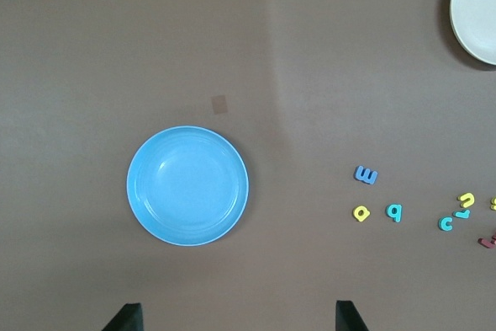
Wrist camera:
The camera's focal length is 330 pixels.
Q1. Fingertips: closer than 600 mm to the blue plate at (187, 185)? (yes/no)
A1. Yes

